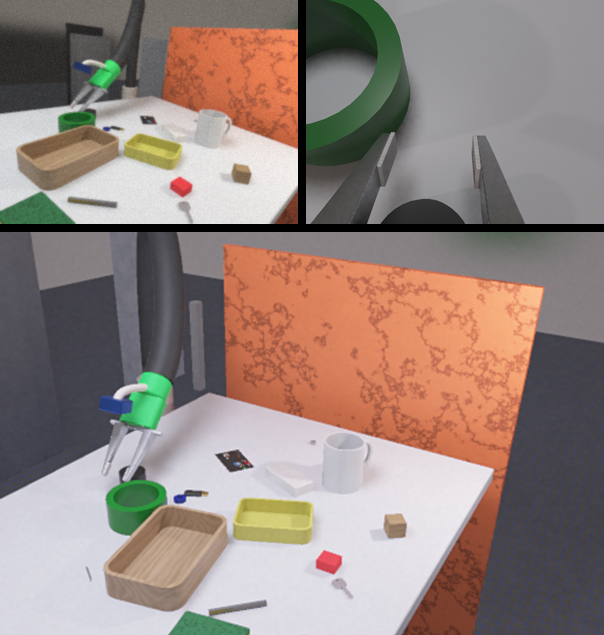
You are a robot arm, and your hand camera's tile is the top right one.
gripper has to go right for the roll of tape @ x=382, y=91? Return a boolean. False
